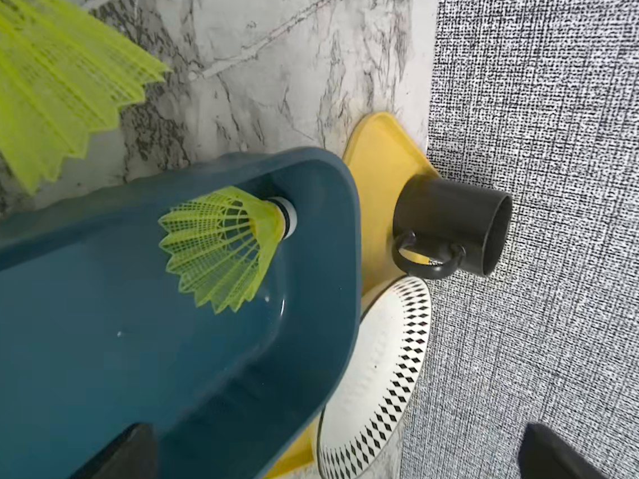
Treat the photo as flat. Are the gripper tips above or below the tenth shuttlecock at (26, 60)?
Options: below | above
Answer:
below
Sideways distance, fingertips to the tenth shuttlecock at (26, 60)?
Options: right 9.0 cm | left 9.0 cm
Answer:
left 9.0 cm
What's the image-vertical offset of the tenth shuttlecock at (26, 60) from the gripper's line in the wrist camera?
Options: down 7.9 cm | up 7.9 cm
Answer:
up 7.9 cm
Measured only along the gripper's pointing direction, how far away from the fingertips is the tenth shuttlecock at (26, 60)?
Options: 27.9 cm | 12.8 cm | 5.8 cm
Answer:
5.8 cm
